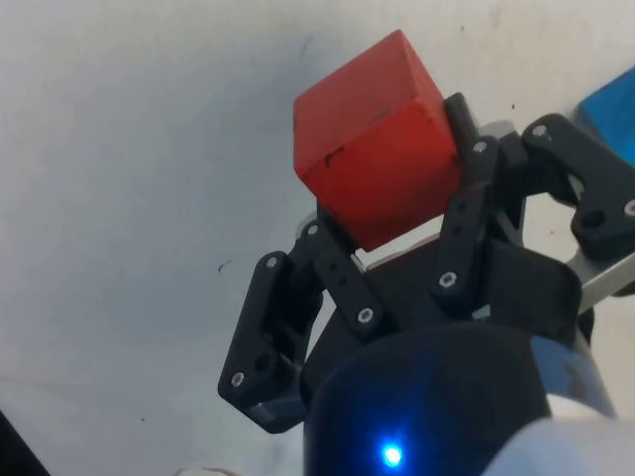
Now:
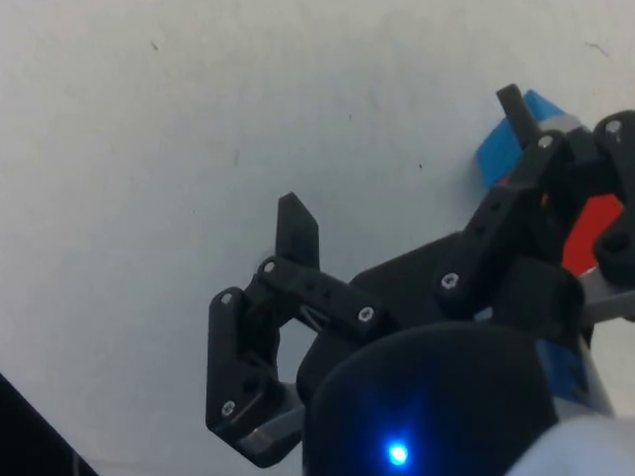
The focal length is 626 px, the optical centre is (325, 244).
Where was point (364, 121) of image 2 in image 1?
[476, 38]
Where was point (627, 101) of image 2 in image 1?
out of view
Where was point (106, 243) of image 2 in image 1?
[93, 118]
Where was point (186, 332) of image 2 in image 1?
[160, 247]
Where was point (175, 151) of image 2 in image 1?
[229, 18]
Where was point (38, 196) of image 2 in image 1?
[15, 35]
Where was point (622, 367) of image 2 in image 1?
[605, 349]
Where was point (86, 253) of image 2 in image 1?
[60, 126]
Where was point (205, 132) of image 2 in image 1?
[279, 3]
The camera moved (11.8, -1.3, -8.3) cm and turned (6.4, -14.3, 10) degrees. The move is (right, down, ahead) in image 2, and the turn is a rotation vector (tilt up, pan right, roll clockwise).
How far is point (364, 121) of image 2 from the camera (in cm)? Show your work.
Match in image 1: (476, 38)
Lens distortion: small
With the camera's turn undone = (476, 38) rotated by (-6.4, 14.3, -10) degrees = (611, 60)
Shift in x = 611 - 364 = 247 px
Pixels from centre = 611 - 325 = 286 px
Depth = (focal length × move right - pixels from centre × move ahead) / shift = (626 × 11.8 - 286 × (-8.3)) / 247 = (7386.8 - (-2373.8)) / 247 = 9760.6 / 247 = 39.5 cm
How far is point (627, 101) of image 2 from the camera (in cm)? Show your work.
Match in image 1: out of view, so can't triangulate
Depth by eye ≈ 37.9 cm
